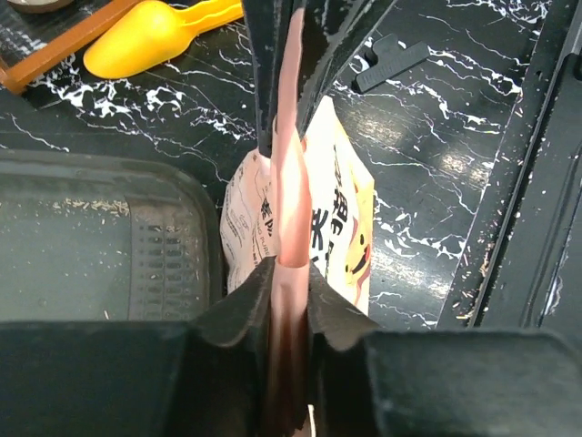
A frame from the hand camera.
* **required lateral move for the black clip:** right
* **claw tip to the litter box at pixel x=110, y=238 distance (mm):** 278
* **end effector to the yellow scoop axial (mm):** 310
* **end effector to the black clip axial (mm):** 333
